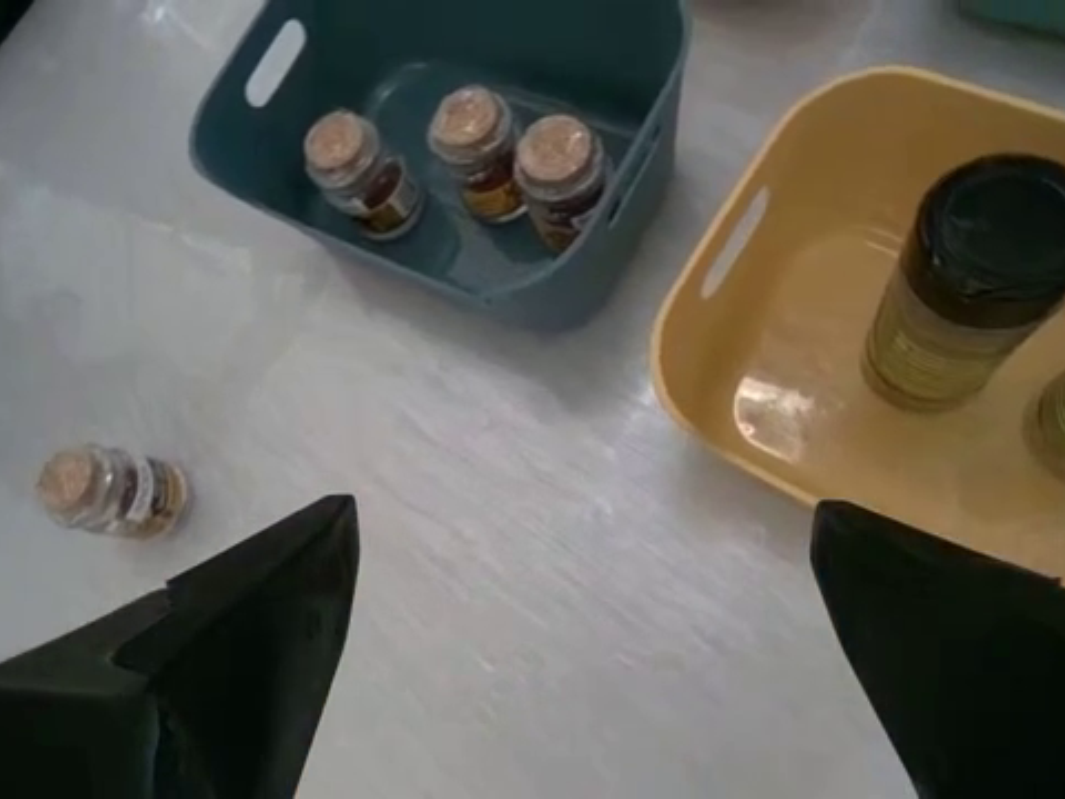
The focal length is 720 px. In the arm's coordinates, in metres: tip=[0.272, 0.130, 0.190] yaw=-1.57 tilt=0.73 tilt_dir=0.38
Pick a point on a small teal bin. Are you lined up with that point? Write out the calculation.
Small teal bin: pixel (584, 56)
Spot straight below the gripper: (699, 592)
Offset right in the picture ≈ -0.030 m
Offset up in the picture ≈ 0.236 m
Picture right, in the arm's axes = (cos(yaw), sin(yaw)) = (cos(-1.57), sin(-1.57)) = (0.001, -1.000)
Picture up, in the arm's axes = (-sin(yaw), cos(yaw)) = (1.000, 0.001)
Move = offset right × picture right + offset up × picture up = -0.030 × (0.001, -1.000) + 0.236 × (1.000, 0.001) = (0.236, 0.030) m
Goal = tip + move = (0.272, 0.130) + (0.236, 0.030) = (0.508, 0.160) m
Distance to move = √(0.236² + 0.030²) = 0.238 m
Lined up (within 0.02 m)? 0.238 ≥ 0.02, so no
